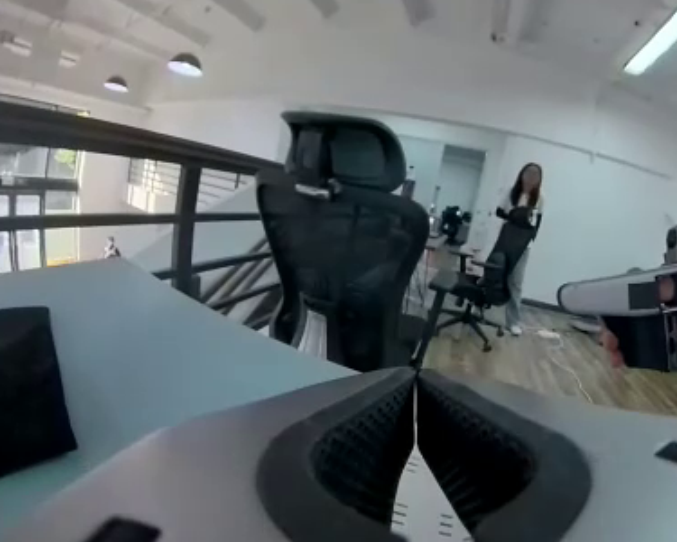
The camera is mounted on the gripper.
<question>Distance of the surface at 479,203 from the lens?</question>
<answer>420.0 centimetres</answer>
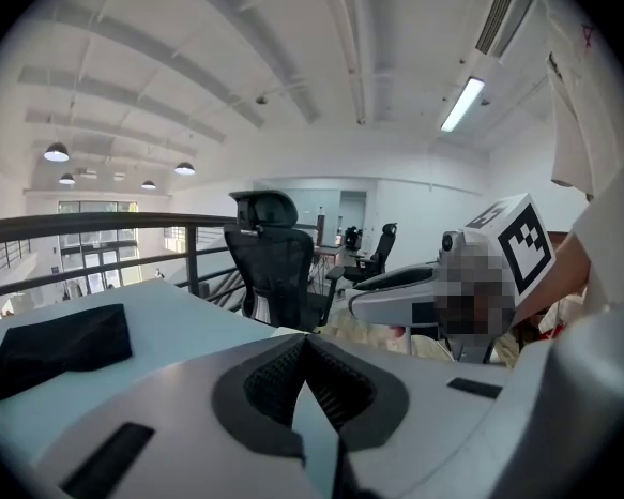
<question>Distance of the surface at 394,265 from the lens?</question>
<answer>328.7 centimetres</answer>
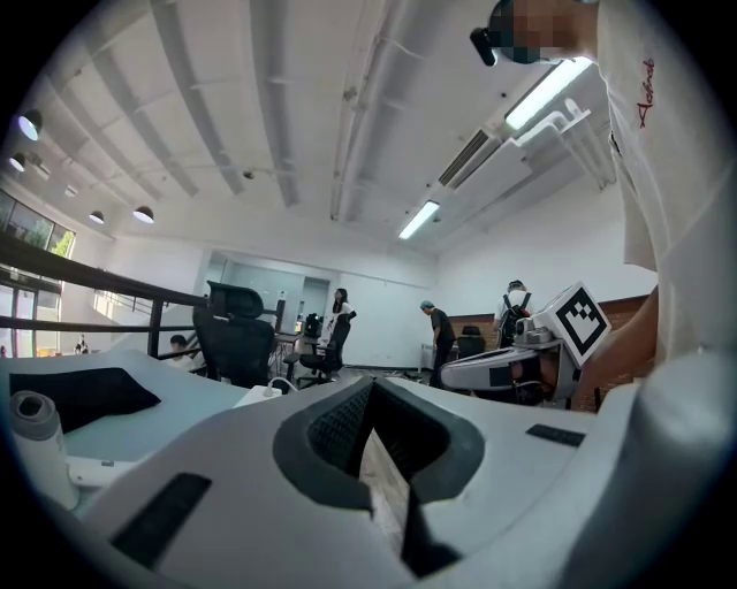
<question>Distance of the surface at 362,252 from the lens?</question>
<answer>414.8 centimetres</answer>
